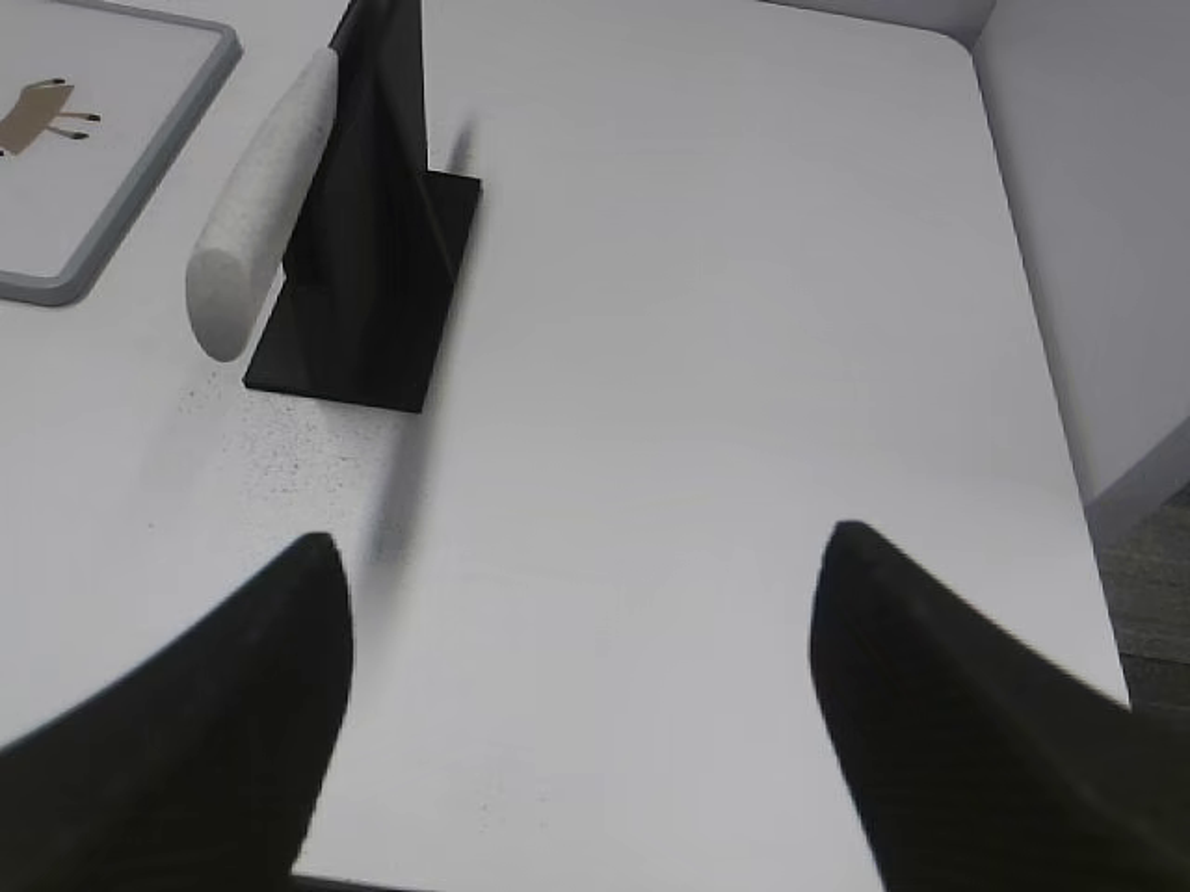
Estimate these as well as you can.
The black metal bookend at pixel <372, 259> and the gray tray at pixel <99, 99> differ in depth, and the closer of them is the black metal bookend.
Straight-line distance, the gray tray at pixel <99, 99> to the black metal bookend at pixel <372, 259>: 223 mm.
